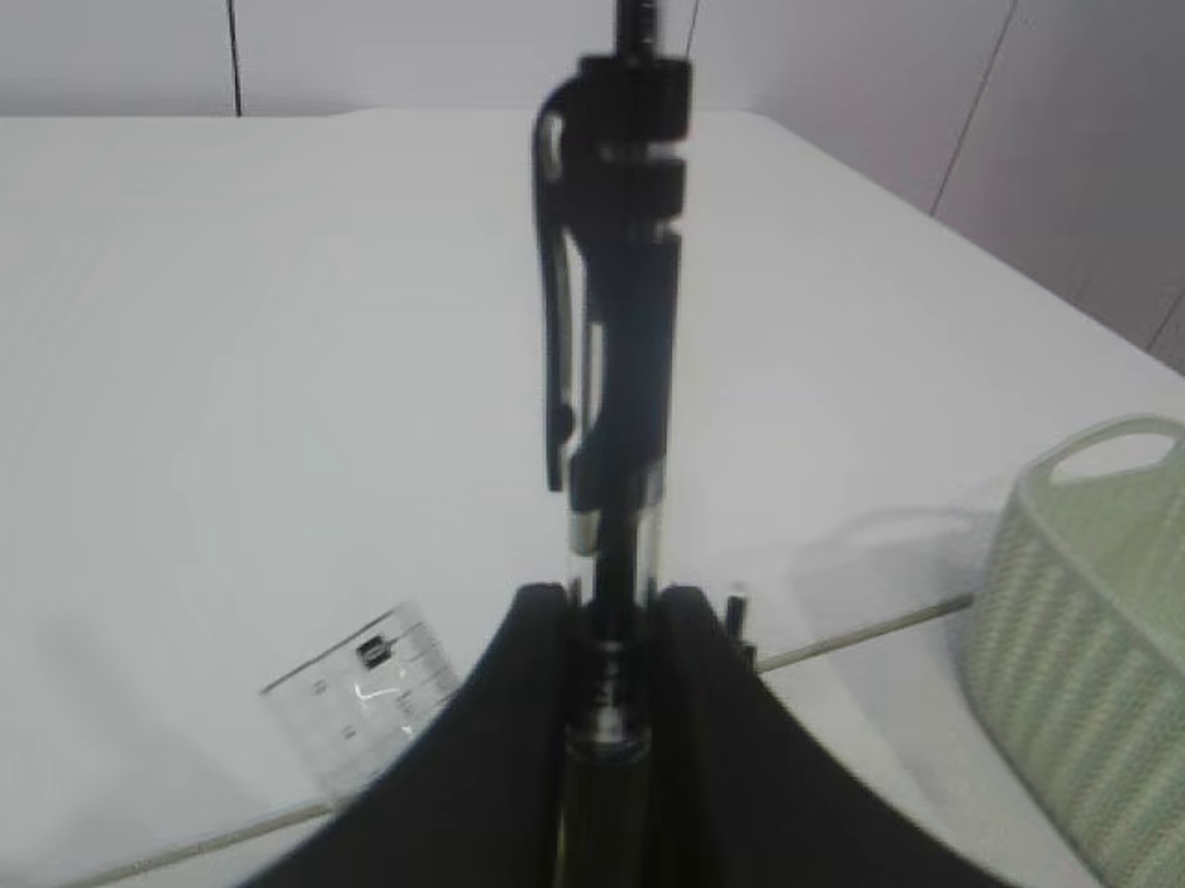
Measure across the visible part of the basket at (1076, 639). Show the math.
Real size ≈ 13.2 cm
Edges: (1073, 439), (1073, 844)
Size in the image = 844 − 439 = 405 px
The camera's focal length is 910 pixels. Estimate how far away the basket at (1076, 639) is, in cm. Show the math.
Distance from the camera = focal length × real size ÷ size in the image = 910 × 13.2 ÷ 405 = 29.7 cm
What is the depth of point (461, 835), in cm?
6.7
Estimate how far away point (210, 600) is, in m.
0.33
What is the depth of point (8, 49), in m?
0.63
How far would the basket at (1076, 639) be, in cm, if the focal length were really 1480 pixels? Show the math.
Distance from the camera = focal length × real size ÷ size in the image = 1480 × 13.2 ÷ 405 = 48.2 cm
